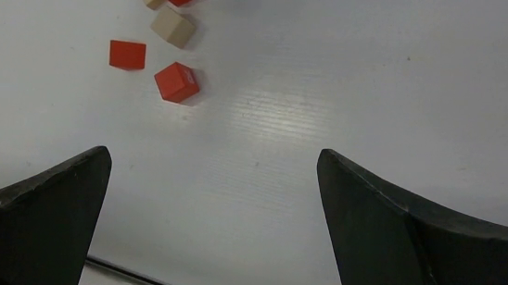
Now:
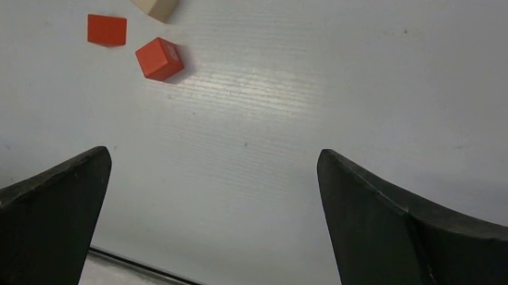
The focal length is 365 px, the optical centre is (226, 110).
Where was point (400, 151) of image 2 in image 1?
[405, 172]
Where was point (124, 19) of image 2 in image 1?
[144, 45]
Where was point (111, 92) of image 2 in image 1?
[130, 113]
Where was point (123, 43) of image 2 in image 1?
[143, 66]
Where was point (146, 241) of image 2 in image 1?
[159, 258]
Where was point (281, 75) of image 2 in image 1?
[291, 99]
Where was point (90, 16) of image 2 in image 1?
[112, 41]
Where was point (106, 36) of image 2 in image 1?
[126, 60]
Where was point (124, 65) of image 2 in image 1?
[143, 87]
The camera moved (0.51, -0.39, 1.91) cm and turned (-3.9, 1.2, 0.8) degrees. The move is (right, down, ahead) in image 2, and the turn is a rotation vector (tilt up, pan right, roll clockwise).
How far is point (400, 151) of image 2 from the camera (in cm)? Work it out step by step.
Match in image 1: (405, 172)
Lens distortion: small
Without the rotation = (405, 172) rotated by (3.9, -1.2, -0.8) degrees = (395, 144)
Parallax in y = 144 - 151 = -7 px, too small to triangulate
Estimated depth ≈ 28.3 cm
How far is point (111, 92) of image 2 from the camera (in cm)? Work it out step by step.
Match in image 1: (130, 113)
Lens distortion: small
Without the rotation = (130, 113) rotated by (3.9, -1.2, -0.8) degrees = (121, 89)
Parallax in x = 121 - 111 = 10 px
Pixels from centre = 121 - 226 = -105 px
Depth = (focal length · move right - pixels from centre · move ahead) / parallax = (365 · 0.51 - (-105) · 1.91) / 10 = (186.15 - (-200.55)) / 10 = 386.7 / 10 = 38.7 cm
